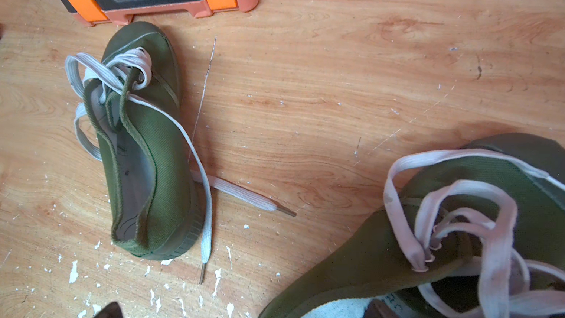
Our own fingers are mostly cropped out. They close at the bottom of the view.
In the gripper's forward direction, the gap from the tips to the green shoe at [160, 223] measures 9.2 cm.
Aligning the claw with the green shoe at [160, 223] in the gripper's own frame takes 6.6 cm left and 3.0 cm down.
